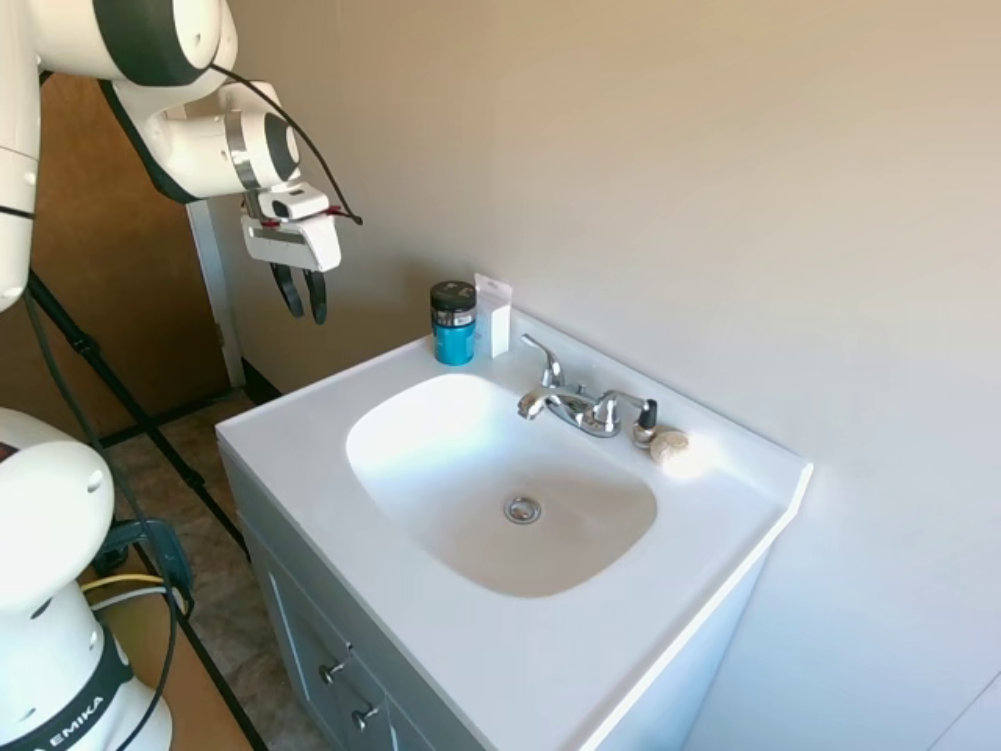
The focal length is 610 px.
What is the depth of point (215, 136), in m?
0.737
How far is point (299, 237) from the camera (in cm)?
88.0
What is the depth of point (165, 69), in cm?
39.4
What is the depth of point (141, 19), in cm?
36.4
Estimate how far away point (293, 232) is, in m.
0.885
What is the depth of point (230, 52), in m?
0.564
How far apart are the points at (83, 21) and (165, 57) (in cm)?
4.4
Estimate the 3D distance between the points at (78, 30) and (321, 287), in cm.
58.4
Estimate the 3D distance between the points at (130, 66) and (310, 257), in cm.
49.5
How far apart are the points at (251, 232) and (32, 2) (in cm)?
61.3
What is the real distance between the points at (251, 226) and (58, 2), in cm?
60.9
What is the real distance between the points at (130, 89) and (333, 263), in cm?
34.6
